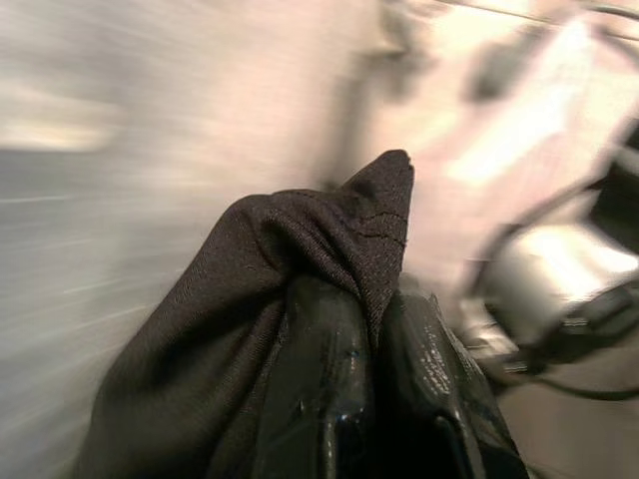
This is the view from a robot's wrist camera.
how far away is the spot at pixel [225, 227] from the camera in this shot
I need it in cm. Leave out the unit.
10.3

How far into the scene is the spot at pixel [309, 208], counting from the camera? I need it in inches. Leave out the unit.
3.5

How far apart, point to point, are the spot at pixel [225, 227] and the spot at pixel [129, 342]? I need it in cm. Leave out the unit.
3.5

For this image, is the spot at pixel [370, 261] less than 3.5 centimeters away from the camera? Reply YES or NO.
NO

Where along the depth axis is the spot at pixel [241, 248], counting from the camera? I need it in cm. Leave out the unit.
9.5

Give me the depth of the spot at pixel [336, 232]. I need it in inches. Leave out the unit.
3.2

